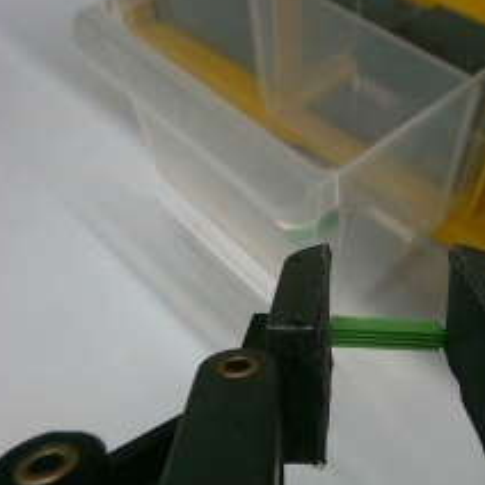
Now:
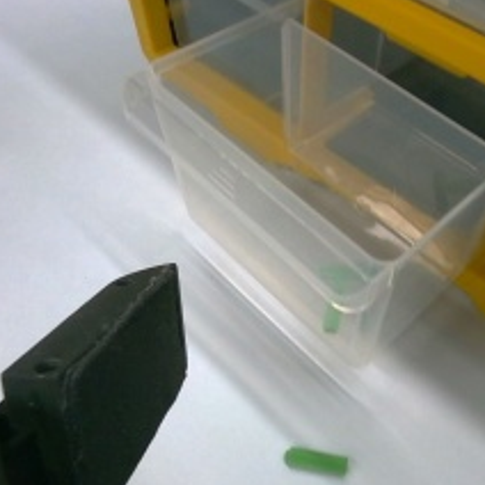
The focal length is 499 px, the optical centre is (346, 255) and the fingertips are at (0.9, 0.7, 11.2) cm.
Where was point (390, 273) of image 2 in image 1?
[334, 182]
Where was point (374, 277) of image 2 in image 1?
[316, 185]
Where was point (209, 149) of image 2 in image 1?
[153, 73]
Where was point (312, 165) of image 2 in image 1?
[291, 128]
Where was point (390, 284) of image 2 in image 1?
[337, 198]
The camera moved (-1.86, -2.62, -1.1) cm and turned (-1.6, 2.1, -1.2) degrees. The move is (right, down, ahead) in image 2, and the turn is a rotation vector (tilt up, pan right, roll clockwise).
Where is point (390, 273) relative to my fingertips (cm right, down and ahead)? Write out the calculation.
In image 1: (334, 182)
Lens distortion: small
With the camera's turn undone = (334, 182) rotated by (1.6, -2.1, 1.2) degrees = (317, 167)
Parallax in y = 167 - 273 = -106 px
Pixels from centre = 167 - 255 = -88 px
Depth = (focal length * move down - pixels from centre * move ahead) / parallax = (499 * (-2.62) - (-88) * (-1.1)) / (-106) = (-1307.38 - 96.8) / (-106) = -1404.18 / (-106) = 13.2 cm
Right of the camera = (x - centre x) * depth / focal length = (390 - 346) * 13.2 / 499 = 1.2 cm
Down from the camera = (y - centre y) * depth / focal length = (273 - 255) * 13.2 / 499 = 0.5 cm
From the fingertips = (right, down, depth) - fingertips = (1.2, 0.5, 13.2) - (0.9, 0.7, 11.2) = (0.3, -0.2, 2.0) cm
Is that point where the fingertips would close? no
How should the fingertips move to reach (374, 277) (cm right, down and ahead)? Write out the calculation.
In image 1: (316, 185)
Lens distortion: small
With the camera's turn undone = (316, 185) rotated by (1.6, -2.1, 1.2) degrees = (299, 170)
Parallax in y = 170 - 277 = -107 px
Pixels from centre = 170 - 255 = -85 px
Depth = (focal length * move down - pixels from centre * move ahead) / parallax = (499 * (-2.62) - (-85) * (-1.1)) / (-107) = (-1307.38 - 93.5) / (-107) = -1400.88 / (-107) = 13.1 cm
Right of the camera = (x - centre x) * depth / focal length = (374 - 346) * 13.1 / 499 = 0.7 cm
Down from the camera = (y - centre y) * depth / focal length = (277 - 255) * 13.1 / 499 = 0.6 cm
From the fingertips = (right, down, depth) - fingertips = (0.7, 0.6, 13.1) - (0.9, 0.7, 11.2) = (-0.2, -0.1, 1.9) cm
Is that point where the fingertips would close? no
